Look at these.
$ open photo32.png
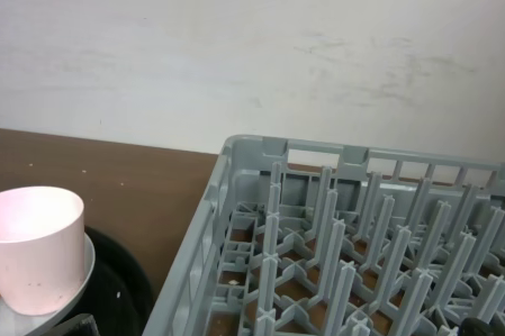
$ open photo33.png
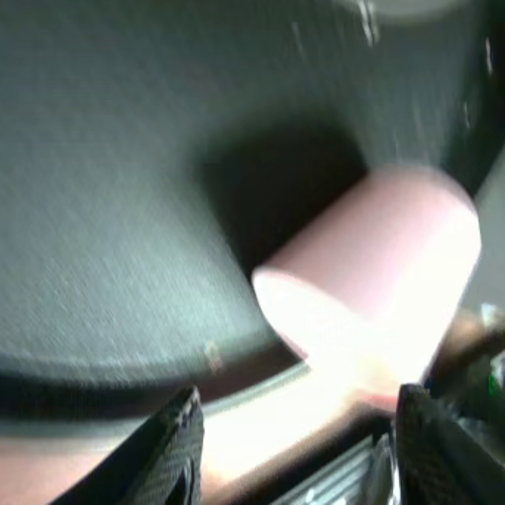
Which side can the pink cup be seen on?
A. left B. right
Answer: B.
